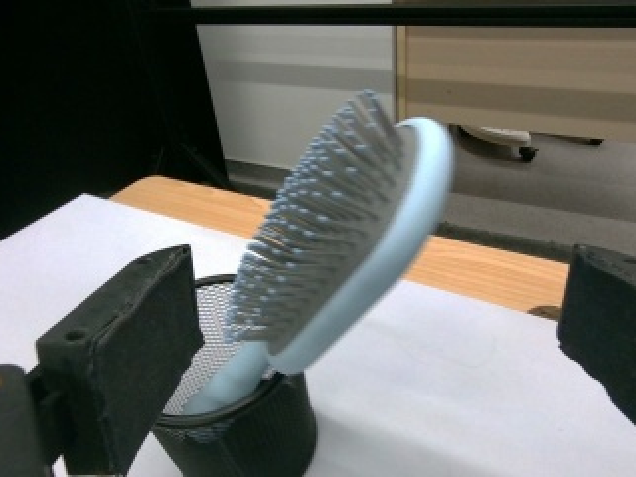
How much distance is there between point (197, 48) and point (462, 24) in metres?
0.885

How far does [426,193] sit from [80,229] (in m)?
0.471

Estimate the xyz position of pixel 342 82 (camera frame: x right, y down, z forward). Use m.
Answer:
(0.082, -0.504, 1.391)

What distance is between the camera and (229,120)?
66.96 inches

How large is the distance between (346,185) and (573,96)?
1.269 meters

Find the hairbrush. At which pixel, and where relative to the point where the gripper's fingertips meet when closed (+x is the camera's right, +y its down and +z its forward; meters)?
(356, 247), offset (-0.002, -0.004, 0.020)

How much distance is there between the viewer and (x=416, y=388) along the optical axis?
28.3 centimetres

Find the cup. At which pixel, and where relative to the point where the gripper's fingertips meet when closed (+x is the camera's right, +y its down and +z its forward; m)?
(247, 426), offset (-0.045, 0.075, 0.077)

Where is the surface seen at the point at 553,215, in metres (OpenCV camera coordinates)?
(0.802, -0.078, 1.428)

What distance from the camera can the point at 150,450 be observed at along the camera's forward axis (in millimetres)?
270

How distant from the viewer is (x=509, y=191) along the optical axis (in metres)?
1.570

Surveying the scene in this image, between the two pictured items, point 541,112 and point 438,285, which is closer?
point 438,285

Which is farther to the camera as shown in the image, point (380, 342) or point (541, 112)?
point (541, 112)

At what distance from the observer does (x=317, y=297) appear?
146mm

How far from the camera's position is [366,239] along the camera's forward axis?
130 mm

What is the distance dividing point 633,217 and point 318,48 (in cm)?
116.7

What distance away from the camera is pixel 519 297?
0.362m

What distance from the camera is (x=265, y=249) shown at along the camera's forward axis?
15.7 centimetres

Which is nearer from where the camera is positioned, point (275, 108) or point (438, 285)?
point (438, 285)
